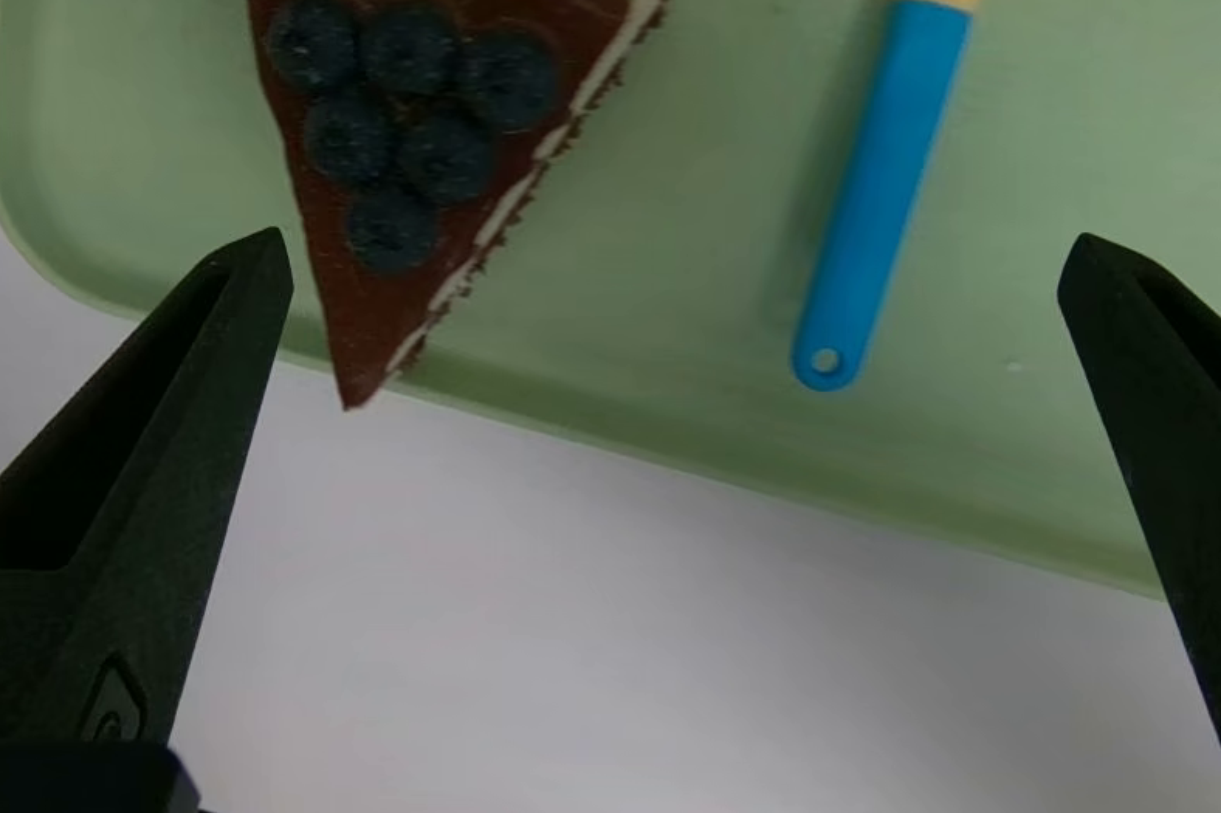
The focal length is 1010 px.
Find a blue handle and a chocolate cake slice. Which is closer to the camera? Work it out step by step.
Blue handle: at (930, 28), depth ≈ 18.7 cm
Chocolate cake slice: at (456, 16), depth ≈ 16.5 cm
Compare the depths: 16.5 < 18.7
Answer: chocolate cake slice
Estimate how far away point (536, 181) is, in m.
0.20
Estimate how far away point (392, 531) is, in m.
0.24
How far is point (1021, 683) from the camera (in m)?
0.24
